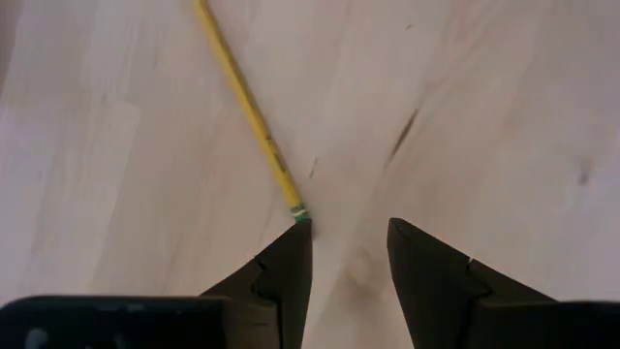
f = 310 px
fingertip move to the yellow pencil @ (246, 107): left 4.6 cm, then up 3.3 cm, then forward 7.5 cm
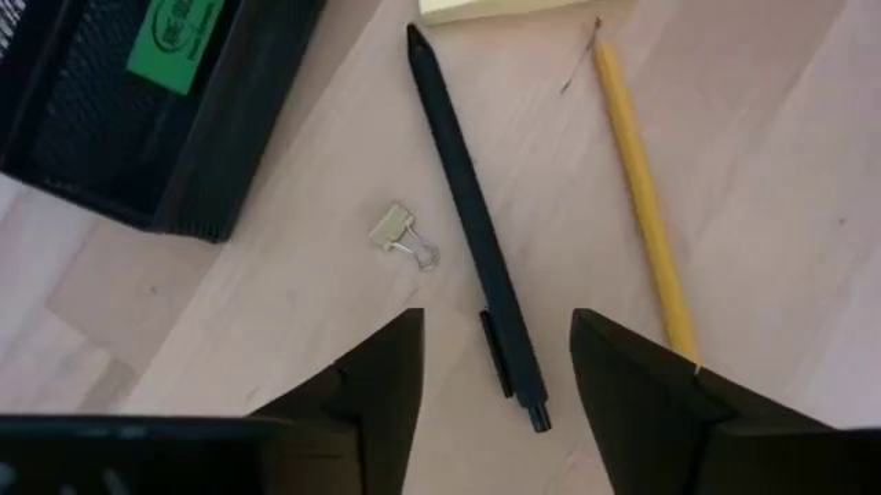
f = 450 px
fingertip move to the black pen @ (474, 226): left 0.0 cm, then up 1.2 cm, then forward 4.7 cm
